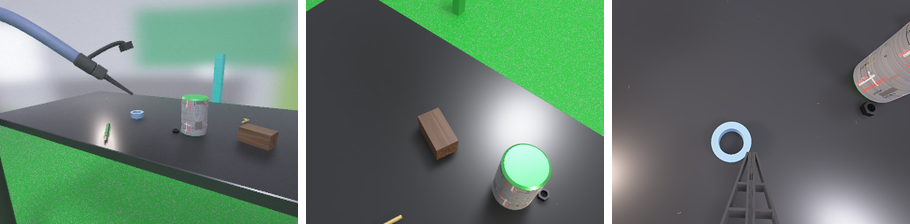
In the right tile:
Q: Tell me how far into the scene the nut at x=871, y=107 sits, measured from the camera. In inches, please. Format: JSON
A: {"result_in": 10.9}
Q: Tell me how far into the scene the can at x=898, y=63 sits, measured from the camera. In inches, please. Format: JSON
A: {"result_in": 8.5}
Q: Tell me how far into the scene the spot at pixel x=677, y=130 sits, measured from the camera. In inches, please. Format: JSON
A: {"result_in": 9.0}
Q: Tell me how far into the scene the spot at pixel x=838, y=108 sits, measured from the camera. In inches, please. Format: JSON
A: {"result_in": 10.8}
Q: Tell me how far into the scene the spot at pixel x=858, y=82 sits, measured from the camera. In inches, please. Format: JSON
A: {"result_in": 10.9}
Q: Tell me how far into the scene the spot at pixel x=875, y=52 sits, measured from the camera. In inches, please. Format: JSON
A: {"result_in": 9.9}
